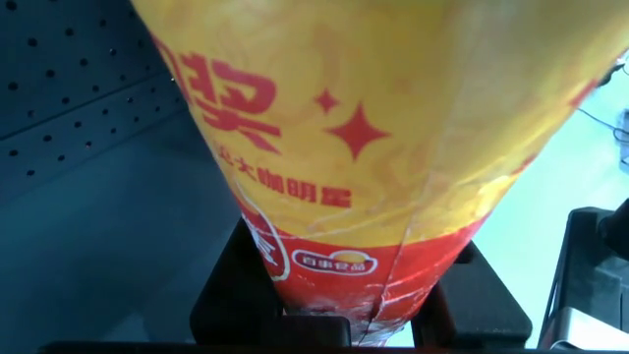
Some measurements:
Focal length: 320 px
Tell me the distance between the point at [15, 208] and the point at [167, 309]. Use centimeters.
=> 13.5
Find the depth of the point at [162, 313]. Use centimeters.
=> 21.5
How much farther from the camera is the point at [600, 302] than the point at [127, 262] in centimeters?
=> 15.5
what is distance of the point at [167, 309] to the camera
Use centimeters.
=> 21.7
